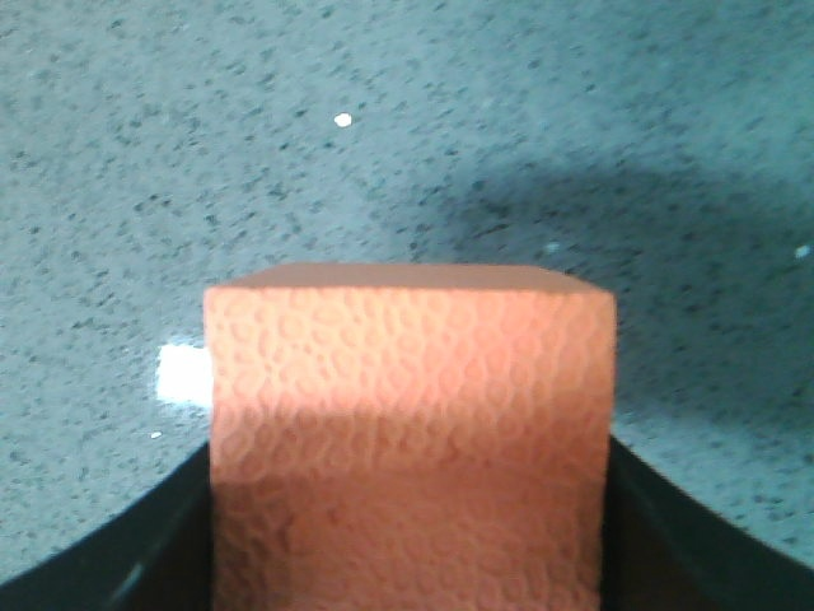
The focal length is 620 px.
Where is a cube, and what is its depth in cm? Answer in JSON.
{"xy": [407, 433], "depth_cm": 9.1}
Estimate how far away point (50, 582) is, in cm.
6.6
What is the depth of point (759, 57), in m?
0.188
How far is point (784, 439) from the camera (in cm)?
19.3
